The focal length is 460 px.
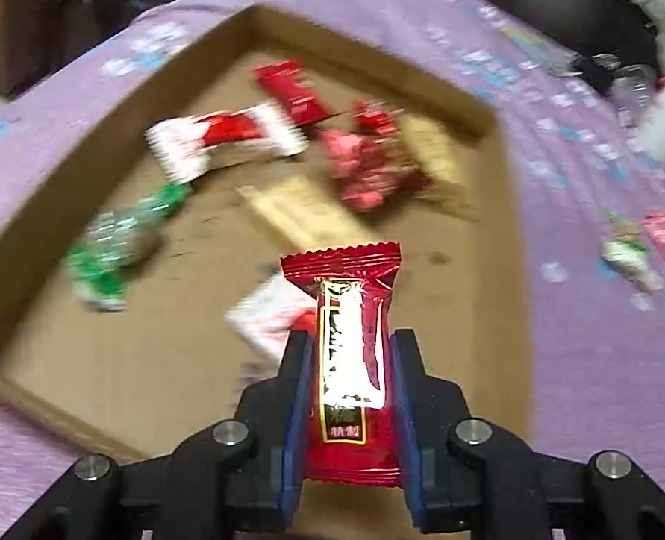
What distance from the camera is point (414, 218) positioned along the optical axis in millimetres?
264

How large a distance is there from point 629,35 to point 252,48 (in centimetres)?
167.1

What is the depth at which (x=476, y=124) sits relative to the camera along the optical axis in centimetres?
32.5

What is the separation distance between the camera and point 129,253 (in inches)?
6.75

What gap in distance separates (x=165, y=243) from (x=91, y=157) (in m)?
0.05

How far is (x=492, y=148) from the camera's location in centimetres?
31.0

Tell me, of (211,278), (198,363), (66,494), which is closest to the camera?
(66,494)

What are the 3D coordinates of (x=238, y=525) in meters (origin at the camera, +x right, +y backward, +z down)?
(-0.016, -0.067, 0.043)

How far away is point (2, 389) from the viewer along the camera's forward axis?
0.354 ft

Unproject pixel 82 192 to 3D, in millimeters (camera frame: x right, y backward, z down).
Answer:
(-108, -175, -31)

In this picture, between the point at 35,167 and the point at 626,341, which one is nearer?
the point at 35,167

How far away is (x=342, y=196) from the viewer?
25.1cm

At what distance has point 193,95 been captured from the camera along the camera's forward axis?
255mm

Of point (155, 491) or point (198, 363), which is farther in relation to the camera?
point (198, 363)

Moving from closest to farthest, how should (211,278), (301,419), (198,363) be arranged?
(301,419) < (198,363) < (211,278)

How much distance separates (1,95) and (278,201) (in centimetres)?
143.9

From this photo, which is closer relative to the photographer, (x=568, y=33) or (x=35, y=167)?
(x=35, y=167)

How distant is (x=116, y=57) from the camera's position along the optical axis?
9.89 inches

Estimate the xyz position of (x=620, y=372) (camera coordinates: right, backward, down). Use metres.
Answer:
(0.190, -0.258, 0.074)

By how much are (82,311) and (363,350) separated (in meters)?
0.12

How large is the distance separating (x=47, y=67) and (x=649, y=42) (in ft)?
7.16

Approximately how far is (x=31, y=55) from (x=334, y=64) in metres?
1.32

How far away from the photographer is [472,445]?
0.241ft
